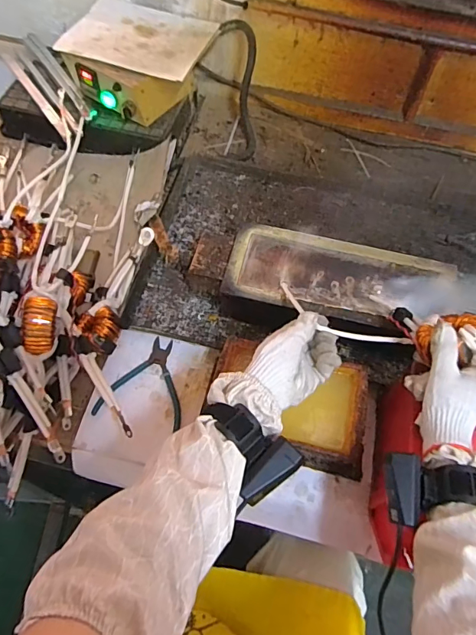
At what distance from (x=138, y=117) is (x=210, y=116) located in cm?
18.1

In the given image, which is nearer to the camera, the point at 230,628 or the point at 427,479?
the point at 427,479

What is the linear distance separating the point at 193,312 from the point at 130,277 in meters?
0.114

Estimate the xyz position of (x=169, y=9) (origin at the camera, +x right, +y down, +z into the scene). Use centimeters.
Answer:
(-13.7, -62.2, 91.9)

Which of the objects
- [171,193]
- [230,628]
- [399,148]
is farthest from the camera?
[399,148]

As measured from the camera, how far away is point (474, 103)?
0.901 m

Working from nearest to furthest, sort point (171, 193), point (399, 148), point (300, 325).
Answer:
point (300, 325) < point (171, 193) < point (399, 148)

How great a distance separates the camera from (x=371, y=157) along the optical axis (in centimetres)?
93.4

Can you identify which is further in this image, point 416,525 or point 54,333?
point 54,333

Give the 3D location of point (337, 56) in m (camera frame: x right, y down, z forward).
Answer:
(0.203, -0.525, 0.900)

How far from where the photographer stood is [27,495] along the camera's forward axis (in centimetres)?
107.6

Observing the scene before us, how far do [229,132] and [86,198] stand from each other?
1.100 ft

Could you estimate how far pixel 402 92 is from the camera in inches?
36.18

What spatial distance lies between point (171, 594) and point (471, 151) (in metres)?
1.035

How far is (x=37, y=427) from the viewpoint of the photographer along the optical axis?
1.933 ft

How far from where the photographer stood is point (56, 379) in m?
0.655

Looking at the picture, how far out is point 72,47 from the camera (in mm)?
839

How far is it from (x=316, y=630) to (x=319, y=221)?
2.065 feet

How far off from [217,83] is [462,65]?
50.6cm

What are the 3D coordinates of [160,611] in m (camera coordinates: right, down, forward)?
(-0.056, 0.215, 0.319)

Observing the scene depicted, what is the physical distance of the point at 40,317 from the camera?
0.609 m

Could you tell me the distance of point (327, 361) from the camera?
50.3 centimetres

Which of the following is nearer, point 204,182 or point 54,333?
point 54,333
